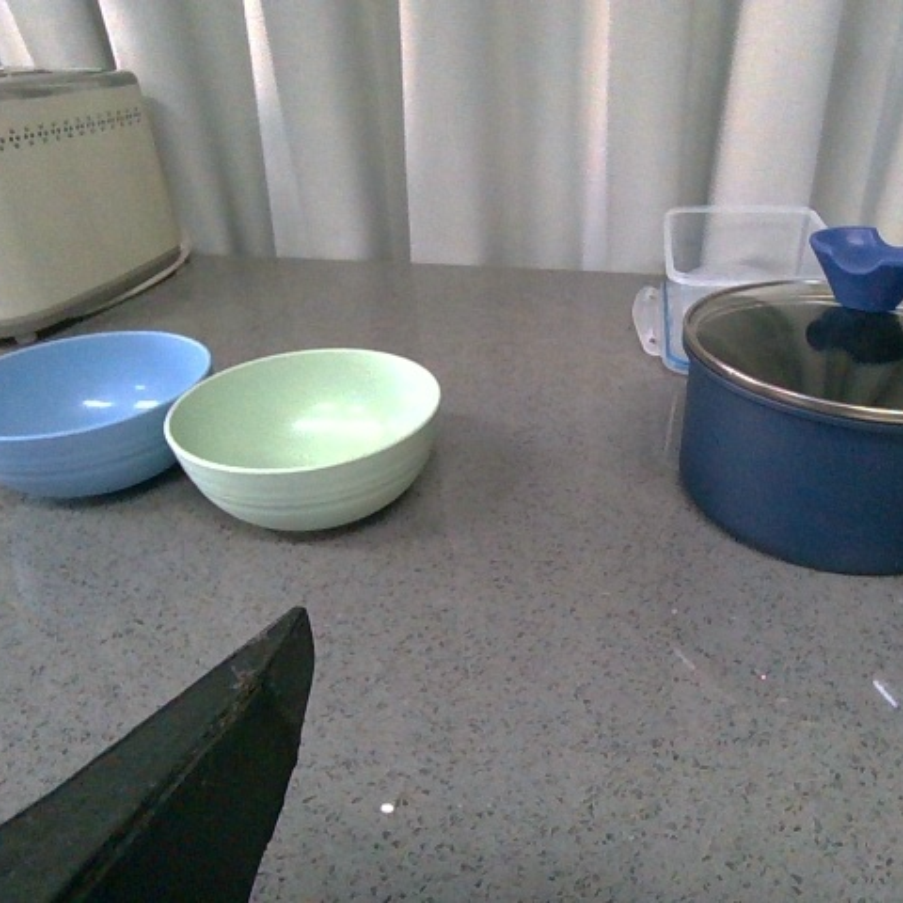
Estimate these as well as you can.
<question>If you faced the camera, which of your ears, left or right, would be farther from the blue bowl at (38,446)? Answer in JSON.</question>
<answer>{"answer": "left"}</answer>
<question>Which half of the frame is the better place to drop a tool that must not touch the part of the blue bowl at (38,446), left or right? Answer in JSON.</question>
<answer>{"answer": "right"}</answer>
